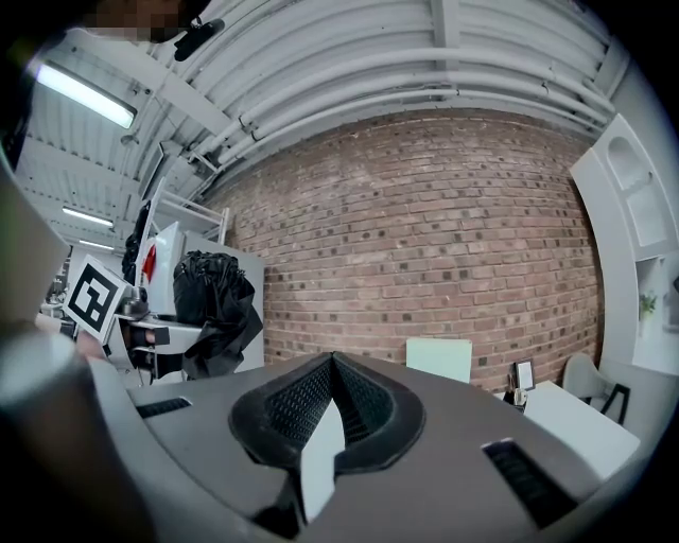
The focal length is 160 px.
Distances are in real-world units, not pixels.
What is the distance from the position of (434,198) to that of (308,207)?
72.4cm

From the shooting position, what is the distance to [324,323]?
2.710 ft

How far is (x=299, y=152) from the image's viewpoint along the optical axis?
108.3 cm

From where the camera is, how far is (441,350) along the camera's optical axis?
503mm

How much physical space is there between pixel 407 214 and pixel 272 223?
86.6cm

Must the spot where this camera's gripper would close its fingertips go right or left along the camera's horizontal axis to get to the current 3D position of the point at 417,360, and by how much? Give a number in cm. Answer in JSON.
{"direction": "right", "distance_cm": 31.5}

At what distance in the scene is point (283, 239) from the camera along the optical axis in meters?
0.99

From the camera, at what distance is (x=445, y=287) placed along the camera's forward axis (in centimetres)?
65.4

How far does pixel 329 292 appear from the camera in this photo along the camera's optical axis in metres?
0.84

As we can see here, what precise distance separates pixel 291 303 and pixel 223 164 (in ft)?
4.81

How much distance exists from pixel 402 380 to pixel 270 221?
3.928ft

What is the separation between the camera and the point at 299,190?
1008mm

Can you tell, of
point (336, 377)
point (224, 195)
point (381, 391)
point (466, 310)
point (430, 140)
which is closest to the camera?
point (381, 391)

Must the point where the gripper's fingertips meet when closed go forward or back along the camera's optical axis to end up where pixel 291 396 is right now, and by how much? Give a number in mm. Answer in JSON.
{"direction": "back", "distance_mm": 41}

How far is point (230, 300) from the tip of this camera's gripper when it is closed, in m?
0.14

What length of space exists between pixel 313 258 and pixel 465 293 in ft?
2.58

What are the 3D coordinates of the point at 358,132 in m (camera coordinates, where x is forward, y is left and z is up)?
(0.928, -0.136, 1.007)

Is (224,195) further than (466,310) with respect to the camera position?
Yes

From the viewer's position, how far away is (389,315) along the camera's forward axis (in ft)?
2.37

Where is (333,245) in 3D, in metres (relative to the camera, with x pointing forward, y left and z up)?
(0.865, 0.028, 0.152)

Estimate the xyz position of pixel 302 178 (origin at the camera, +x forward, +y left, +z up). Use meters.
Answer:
(1.016, 0.250, 0.661)

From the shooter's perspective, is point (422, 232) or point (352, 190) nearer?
point (422, 232)

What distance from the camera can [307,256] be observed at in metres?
0.91

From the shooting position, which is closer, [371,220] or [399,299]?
[399,299]

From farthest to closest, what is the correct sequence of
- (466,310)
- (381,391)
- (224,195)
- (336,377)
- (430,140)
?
(224,195), (430,140), (466,310), (336,377), (381,391)

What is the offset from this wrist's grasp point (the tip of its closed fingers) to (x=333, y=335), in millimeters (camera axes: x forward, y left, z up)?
(693, 20, -266)

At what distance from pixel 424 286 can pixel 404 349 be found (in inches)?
11.94
